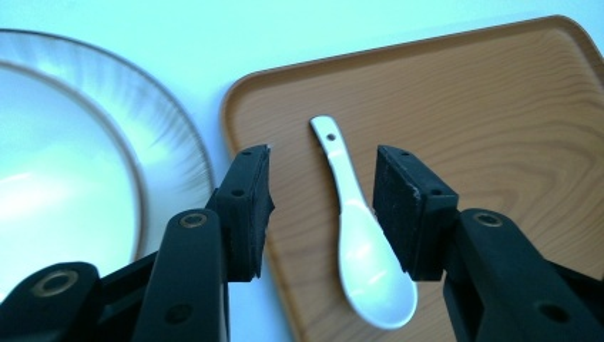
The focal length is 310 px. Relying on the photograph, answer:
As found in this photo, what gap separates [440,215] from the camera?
7.8 centimetres

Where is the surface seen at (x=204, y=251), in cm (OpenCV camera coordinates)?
(-2.0, 1.7, 6.4)

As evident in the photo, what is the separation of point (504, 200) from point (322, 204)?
0.15 m

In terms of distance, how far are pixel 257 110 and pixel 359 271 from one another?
0.396ft

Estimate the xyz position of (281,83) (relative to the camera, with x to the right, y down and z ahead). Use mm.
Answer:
(-14, -60, 212)

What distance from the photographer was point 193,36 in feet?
0.68

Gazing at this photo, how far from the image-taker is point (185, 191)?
169mm

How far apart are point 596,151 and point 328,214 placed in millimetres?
274

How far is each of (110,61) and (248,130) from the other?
8.2cm

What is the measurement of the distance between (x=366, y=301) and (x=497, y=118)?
19.2 centimetres

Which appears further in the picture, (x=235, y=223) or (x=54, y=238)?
(x=54, y=238)

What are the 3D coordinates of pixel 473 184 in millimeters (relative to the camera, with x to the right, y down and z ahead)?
(131, 10, 236)

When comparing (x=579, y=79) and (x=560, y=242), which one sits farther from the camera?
(x=579, y=79)

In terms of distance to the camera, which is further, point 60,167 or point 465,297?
point 60,167

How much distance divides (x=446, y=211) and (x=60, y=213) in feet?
0.59

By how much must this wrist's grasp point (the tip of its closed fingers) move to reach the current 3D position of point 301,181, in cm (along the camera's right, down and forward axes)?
(-1.0, 0.5, 8.7)

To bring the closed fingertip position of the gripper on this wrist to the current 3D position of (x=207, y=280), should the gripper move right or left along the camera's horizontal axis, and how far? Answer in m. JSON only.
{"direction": "left", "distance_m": 0.027}

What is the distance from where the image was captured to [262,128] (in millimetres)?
200

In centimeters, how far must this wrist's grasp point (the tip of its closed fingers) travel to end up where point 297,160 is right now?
9.1

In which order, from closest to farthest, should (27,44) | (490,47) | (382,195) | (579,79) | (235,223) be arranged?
(235,223) → (382,195) → (27,44) → (490,47) → (579,79)

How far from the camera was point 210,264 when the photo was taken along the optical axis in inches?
2.39

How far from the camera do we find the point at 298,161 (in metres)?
0.20

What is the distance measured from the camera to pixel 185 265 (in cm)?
6.0

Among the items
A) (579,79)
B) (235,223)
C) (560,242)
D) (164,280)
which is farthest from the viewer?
(579,79)

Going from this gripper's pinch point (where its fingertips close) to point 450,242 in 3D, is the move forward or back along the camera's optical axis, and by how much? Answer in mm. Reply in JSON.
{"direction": "back", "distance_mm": 33}

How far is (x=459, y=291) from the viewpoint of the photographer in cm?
7.2

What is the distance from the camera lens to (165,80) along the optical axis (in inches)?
7.65
